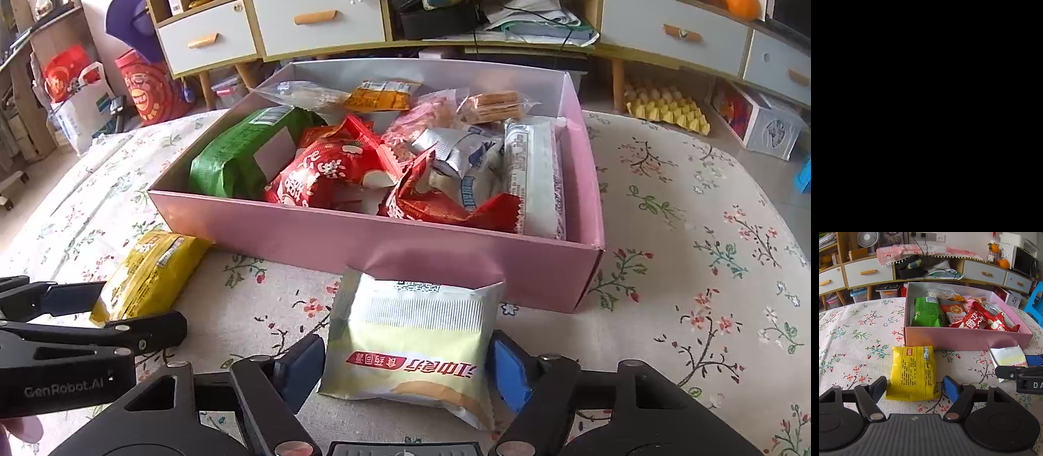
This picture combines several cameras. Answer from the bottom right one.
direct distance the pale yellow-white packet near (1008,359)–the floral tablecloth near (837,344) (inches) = 11.8
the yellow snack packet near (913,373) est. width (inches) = 2.1
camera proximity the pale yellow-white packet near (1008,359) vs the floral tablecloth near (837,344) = pale yellow-white packet
